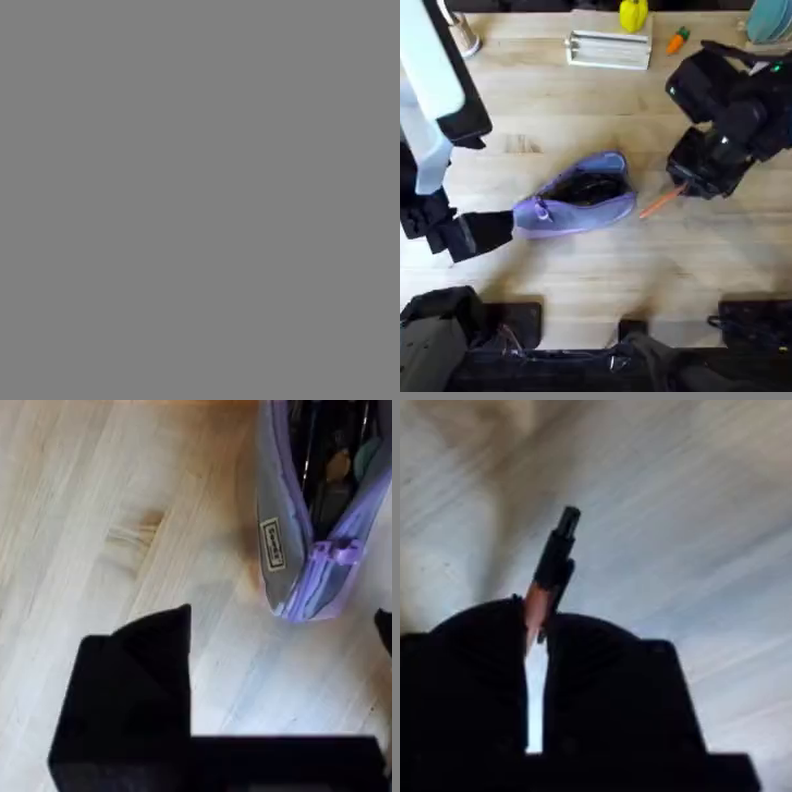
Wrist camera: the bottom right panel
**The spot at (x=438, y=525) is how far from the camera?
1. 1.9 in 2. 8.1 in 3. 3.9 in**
2

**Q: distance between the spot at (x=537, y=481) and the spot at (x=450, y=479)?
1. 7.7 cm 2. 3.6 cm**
2

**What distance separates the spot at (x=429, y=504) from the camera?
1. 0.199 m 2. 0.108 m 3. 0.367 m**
1

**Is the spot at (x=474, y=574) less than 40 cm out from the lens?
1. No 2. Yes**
2

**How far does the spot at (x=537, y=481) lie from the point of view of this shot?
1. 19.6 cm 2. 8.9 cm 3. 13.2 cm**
1

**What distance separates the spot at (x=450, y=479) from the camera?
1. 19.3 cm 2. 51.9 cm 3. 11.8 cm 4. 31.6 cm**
1

